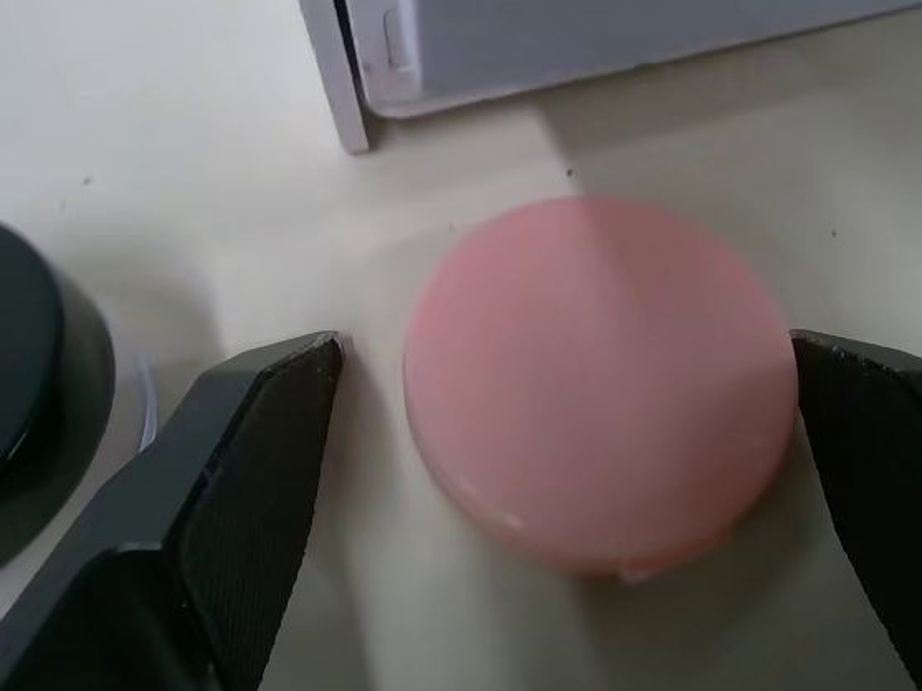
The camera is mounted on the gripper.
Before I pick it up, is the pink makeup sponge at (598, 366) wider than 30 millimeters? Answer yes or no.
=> Yes.
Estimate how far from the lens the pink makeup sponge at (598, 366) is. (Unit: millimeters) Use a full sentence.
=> Seen from the camera, the pink makeup sponge at (598, 366) lies at a depth of 84 millimeters.
